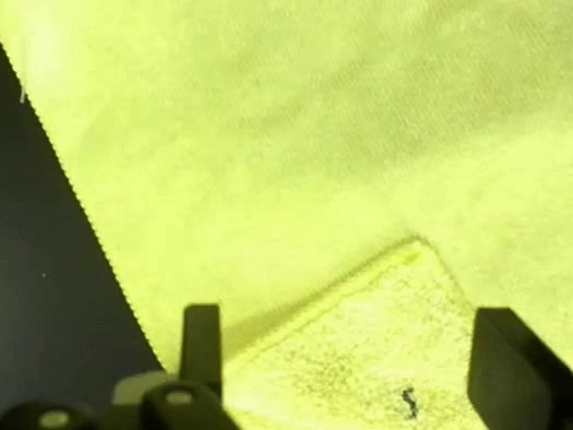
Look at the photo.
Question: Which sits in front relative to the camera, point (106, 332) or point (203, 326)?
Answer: point (203, 326)

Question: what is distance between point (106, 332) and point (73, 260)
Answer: 27 millimeters

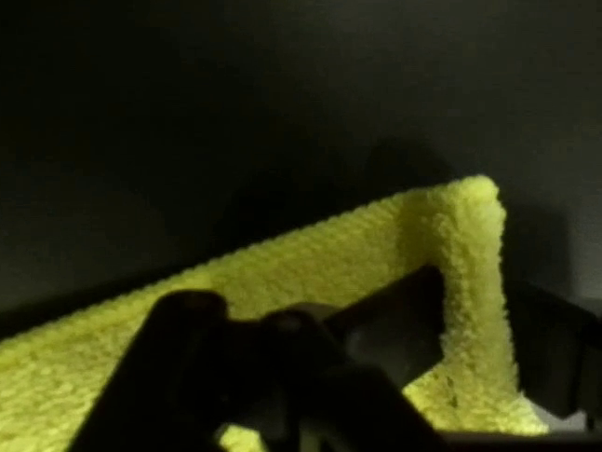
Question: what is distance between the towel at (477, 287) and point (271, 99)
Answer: 63 millimeters

